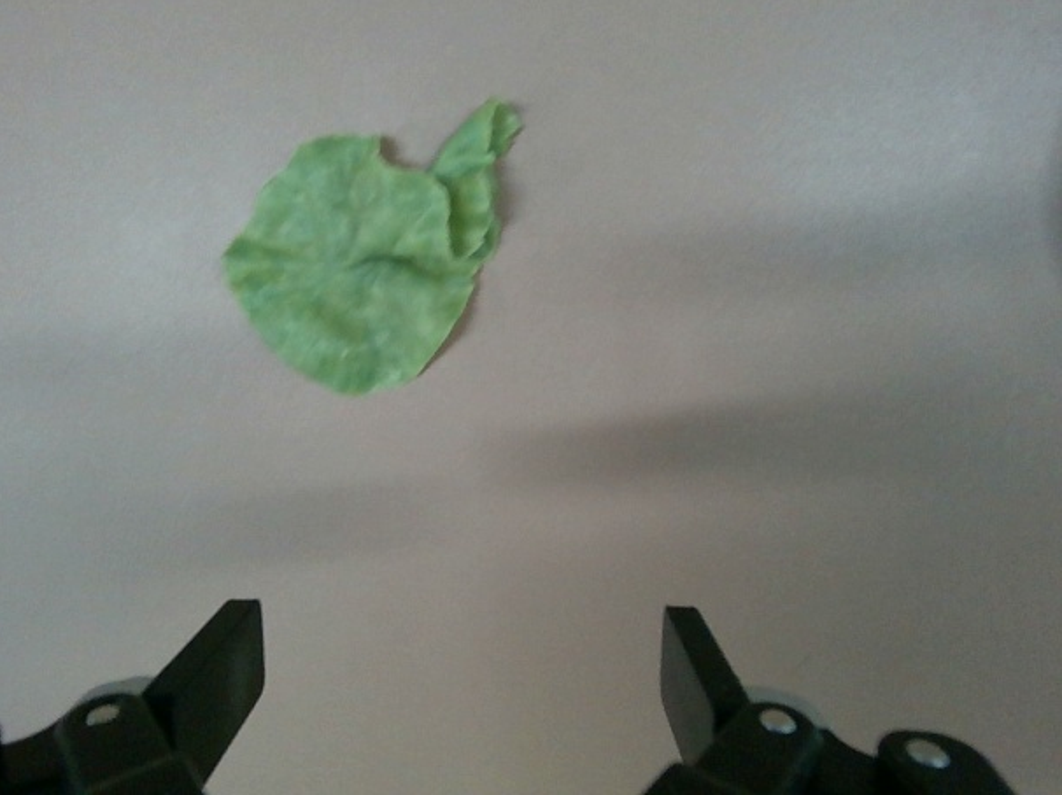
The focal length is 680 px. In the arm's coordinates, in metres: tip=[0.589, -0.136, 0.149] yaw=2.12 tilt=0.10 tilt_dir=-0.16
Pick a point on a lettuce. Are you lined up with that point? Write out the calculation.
Lettuce: at (361, 270)
Going straight down, the gripper lands at: (506, 460)
Error right in the image ≈ -0.063 m
Error up in the image ≈ 0.089 m
Image right, in the arm's axes = (cos(yaw), sin(yaw)) = (cos(2.12), sin(2.12)) = (-0.522, 0.853)
Image up, in the arm's axes = (-sin(yaw), cos(yaw)) = (-0.853, -0.522)
Move = error right × image right + error up × image up = -0.063 × (-0.522, 0.853) + 0.089 × (-0.853, -0.522) = (-0.043, -0.100) m
Target = tip + move = (0.589, -0.136) + (-0.043, -0.100) = (0.546, -0.236) m
Length of the move = √((-0.043)² + (-0.100)²) = 0.109 m
Lined up (within 0.02 m)? 0.109 ≥ 0.02, so no
